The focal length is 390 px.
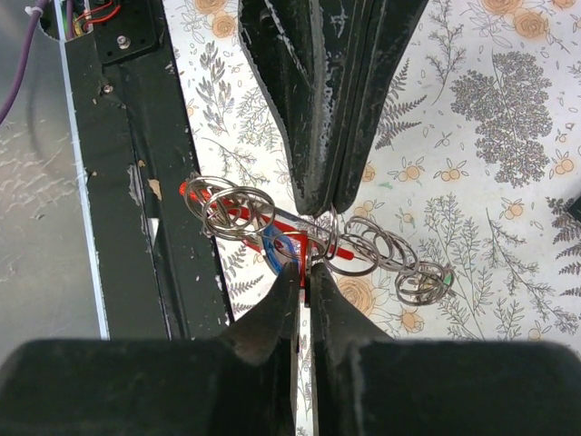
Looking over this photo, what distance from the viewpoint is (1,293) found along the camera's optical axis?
1.361 ft

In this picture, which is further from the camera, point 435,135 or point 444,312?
point 435,135

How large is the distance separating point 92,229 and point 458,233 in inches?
14.06

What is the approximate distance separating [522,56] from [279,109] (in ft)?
1.100

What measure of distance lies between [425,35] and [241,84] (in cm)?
19.0

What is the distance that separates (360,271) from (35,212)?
0.346 metres

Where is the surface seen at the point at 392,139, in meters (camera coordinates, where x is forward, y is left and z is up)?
(0.367, -0.097, 0.074)

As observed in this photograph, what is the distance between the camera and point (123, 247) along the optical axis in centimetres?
39.6

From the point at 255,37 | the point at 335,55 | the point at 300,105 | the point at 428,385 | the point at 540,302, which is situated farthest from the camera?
the point at 540,302

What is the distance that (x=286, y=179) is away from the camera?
1.248ft

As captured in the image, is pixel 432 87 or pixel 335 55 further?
pixel 432 87

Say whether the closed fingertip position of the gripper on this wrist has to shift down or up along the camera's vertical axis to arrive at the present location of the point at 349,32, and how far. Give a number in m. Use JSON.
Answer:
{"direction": "up", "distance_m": 0.068}

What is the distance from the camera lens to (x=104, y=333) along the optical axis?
383 millimetres

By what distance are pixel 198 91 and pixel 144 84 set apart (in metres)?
0.064

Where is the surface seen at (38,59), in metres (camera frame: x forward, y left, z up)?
(0.468, 0.293, 0.184)

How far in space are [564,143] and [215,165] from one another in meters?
0.324

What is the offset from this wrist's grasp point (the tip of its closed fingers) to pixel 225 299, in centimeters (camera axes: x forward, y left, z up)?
(22.2, 6.6, -5.6)

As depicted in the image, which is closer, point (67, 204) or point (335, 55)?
point (335, 55)

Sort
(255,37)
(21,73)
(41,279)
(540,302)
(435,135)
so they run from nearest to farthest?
(255,37) → (540,302) → (435,135) → (41,279) → (21,73)

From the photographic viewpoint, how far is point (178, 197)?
0.398 m

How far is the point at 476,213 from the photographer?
33.9 centimetres

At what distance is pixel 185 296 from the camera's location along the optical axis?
0.376 m

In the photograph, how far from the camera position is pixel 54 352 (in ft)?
0.111

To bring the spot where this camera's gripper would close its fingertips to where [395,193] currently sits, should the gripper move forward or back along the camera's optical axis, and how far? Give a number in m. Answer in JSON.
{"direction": "forward", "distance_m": 0.208}

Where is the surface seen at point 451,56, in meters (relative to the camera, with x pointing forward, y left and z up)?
(0.372, -0.156, 0.155)

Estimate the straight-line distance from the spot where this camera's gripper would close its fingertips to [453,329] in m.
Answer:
0.232

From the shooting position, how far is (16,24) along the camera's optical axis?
48.6 cm
